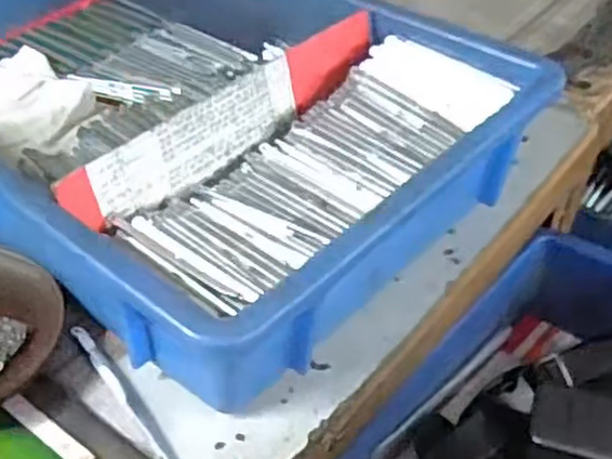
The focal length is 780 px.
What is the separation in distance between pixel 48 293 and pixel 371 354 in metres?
0.169

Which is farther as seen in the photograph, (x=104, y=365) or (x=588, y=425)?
(x=588, y=425)

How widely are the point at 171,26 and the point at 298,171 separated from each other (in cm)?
25.6

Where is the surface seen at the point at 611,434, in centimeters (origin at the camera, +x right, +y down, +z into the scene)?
(18.1, 12.2, 46.8)

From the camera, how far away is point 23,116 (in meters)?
0.527

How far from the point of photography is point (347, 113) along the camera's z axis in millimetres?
475

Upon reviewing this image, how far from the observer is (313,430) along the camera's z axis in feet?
1.192

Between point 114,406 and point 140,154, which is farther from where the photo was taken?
point 140,154

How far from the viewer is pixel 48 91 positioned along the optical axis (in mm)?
545

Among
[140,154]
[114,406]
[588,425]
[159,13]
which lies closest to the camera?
[114,406]

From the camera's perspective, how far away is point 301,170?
0.447 metres

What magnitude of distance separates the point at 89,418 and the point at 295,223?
14.3 cm

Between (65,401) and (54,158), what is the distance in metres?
0.176

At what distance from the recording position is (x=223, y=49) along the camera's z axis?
61.3cm

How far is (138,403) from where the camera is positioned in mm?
368

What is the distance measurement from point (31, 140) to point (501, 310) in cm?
33.5

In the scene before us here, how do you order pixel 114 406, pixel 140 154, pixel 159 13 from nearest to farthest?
pixel 114 406
pixel 140 154
pixel 159 13

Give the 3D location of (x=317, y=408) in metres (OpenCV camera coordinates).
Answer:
(0.005, 0.086, 0.373)

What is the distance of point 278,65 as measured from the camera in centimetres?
47.2

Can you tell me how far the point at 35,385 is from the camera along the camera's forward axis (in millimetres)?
370

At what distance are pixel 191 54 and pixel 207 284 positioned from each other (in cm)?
28.8

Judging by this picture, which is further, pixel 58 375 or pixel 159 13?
pixel 159 13

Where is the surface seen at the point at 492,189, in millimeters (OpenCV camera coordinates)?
(109, -22, 473)
